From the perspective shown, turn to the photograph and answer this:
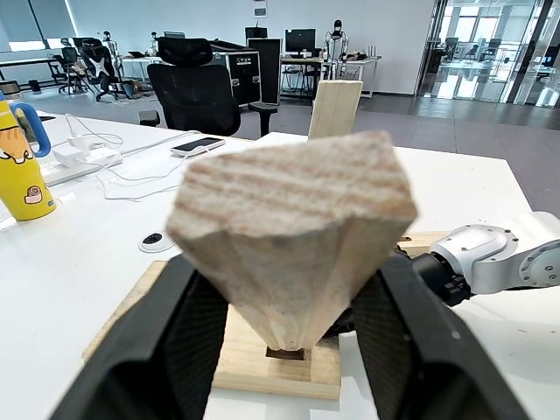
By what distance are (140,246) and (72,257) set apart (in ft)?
0.316

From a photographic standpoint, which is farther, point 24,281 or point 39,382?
point 24,281

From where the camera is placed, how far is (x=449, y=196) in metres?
0.538

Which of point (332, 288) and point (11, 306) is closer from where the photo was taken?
point (332, 288)

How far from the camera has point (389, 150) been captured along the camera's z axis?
0.186ft

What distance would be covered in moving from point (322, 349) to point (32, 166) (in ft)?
1.882

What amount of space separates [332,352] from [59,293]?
0.348 meters

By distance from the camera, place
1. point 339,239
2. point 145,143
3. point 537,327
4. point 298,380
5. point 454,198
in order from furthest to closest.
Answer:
point 145,143, point 454,198, point 537,327, point 298,380, point 339,239

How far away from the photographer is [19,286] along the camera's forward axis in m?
0.352

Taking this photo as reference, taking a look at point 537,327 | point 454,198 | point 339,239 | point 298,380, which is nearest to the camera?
point 339,239

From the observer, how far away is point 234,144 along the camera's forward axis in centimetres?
81.1

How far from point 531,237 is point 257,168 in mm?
272

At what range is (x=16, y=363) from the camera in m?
0.262

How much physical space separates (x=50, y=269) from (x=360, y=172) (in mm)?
482

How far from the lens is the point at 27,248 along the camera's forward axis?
418 millimetres

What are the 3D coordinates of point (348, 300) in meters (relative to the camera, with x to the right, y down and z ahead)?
(0.020, 0.023, 0.085)

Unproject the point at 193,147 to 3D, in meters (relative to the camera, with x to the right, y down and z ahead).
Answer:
(-0.270, -0.239, 0.780)

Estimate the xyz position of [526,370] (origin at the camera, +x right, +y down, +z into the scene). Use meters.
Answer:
(0.233, 0.137, 0.252)

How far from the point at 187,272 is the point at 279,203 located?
32mm

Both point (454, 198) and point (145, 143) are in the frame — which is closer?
point (454, 198)

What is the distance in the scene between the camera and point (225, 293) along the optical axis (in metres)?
0.077

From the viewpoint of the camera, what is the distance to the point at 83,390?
0.150ft

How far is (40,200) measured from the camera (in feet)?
1.604
